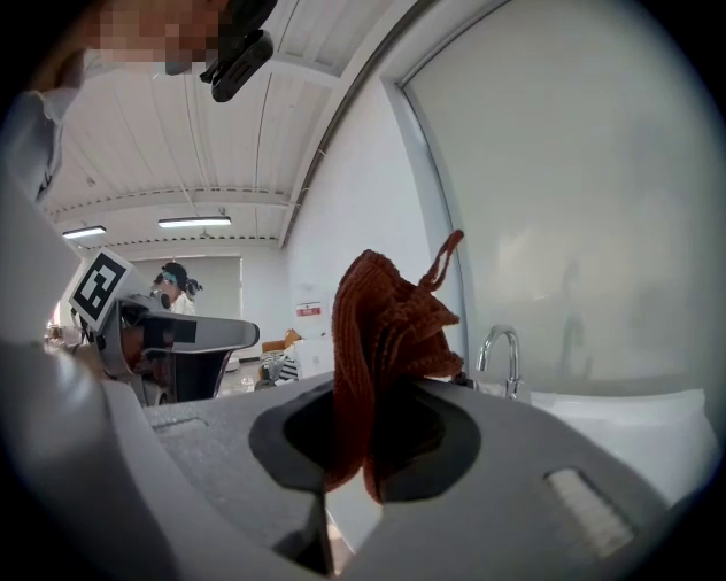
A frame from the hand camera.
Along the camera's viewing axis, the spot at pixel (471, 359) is 616 mm out.
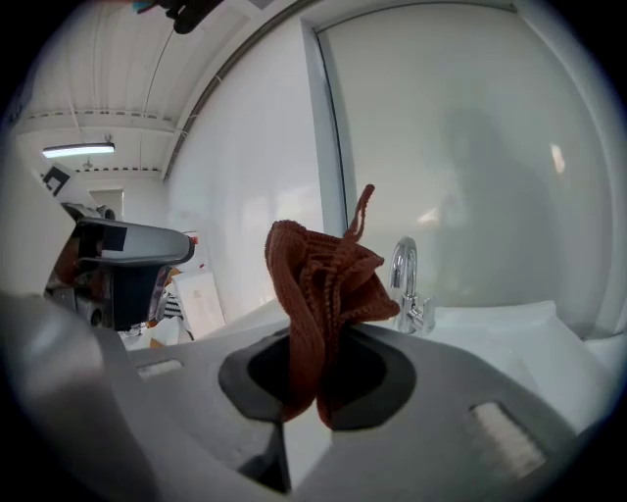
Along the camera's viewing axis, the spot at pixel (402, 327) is 345 mm out.
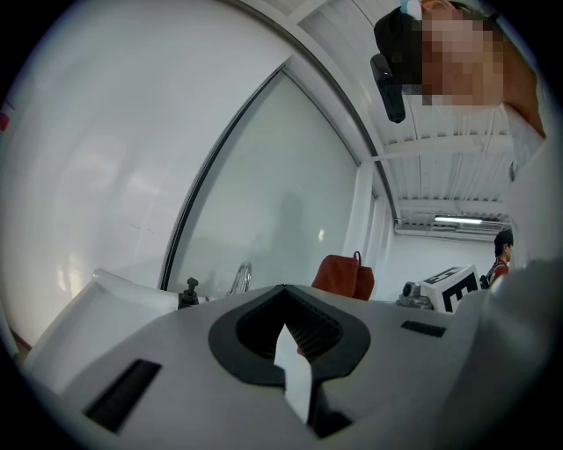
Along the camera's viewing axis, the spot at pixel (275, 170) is 828 mm out.
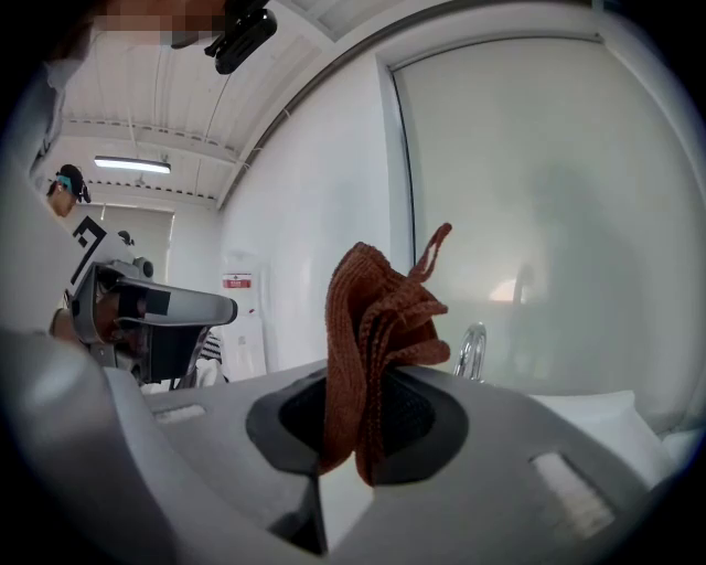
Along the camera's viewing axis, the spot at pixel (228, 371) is 841 mm out.
